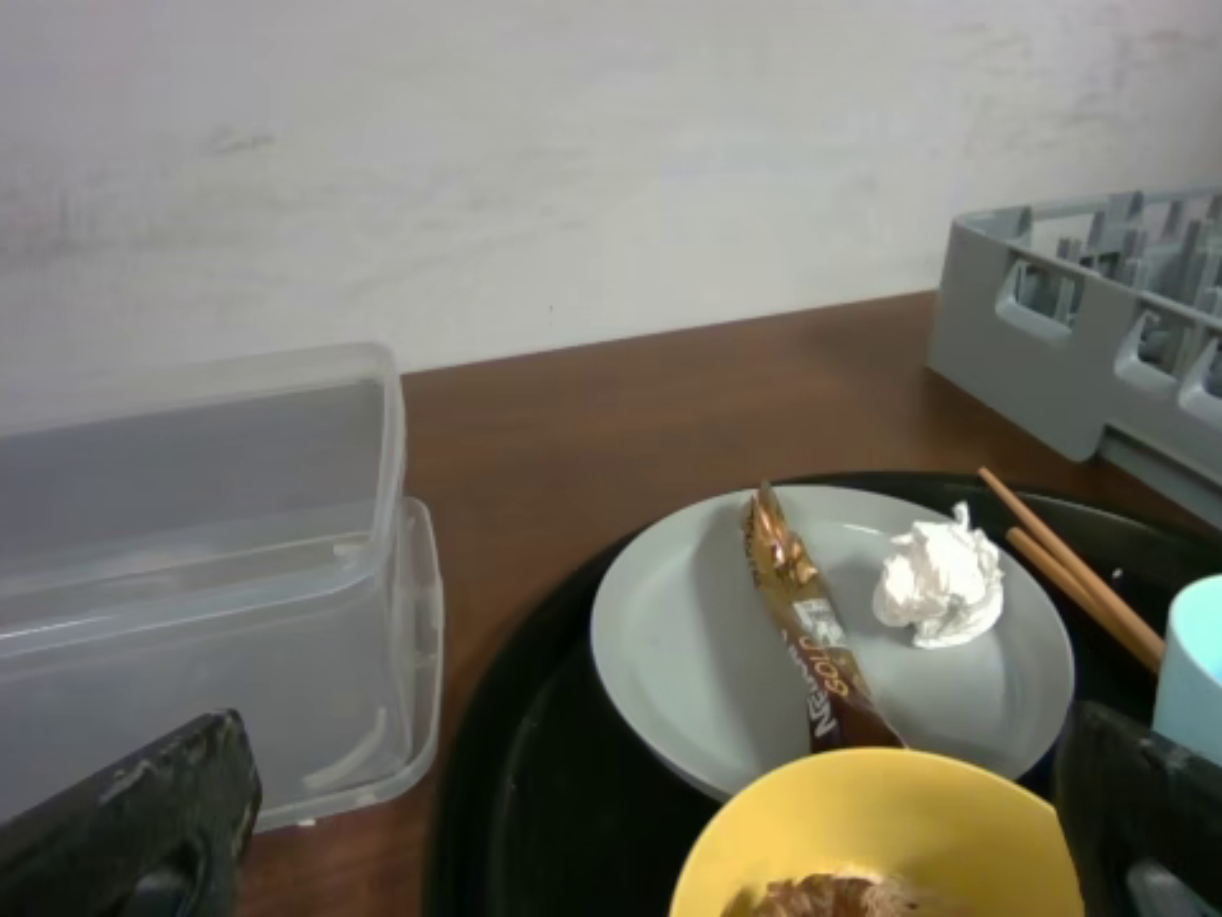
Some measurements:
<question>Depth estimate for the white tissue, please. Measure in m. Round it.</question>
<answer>0.33 metres</answer>
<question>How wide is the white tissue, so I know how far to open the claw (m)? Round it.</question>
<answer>0.06 metres</answer>
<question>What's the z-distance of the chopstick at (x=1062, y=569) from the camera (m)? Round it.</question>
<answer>0.36 metres</answer>
